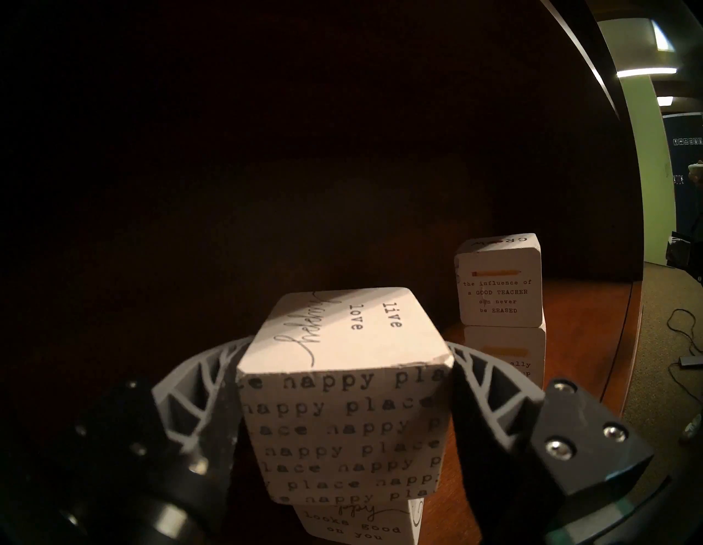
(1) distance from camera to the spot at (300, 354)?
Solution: About 88 millimeters
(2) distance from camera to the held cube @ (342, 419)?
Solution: About 86 millimeters
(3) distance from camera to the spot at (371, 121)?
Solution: About 240 millimeters
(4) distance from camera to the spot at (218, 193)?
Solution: About 268 millimeters
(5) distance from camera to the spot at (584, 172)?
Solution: About 430 millimeters
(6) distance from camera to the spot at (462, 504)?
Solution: About 157 millimeters
